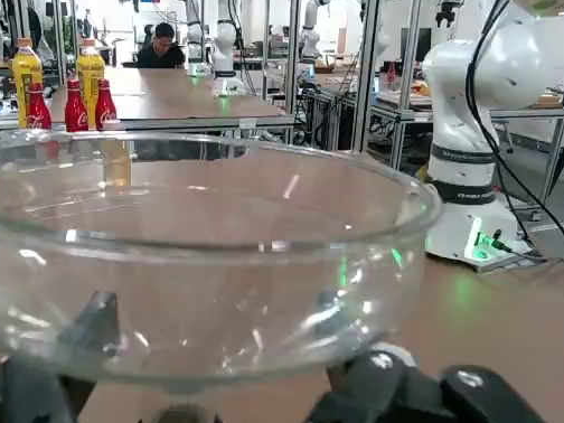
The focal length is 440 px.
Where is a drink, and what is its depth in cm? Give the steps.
Location: (104, 113)
Opposite edges: (105, 80), (105, 121)
Apparent span = 121 - 80 = 41 px
Physical span ≈ 10.3 cm
Depth = focal length × physical span / apparent span = 440 × 10.3 / 41 = 110.5 cm
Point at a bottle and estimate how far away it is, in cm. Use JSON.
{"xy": [75, 111], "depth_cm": 102.1}
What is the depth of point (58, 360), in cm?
9.4
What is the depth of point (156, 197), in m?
0.234
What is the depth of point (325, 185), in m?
0.209
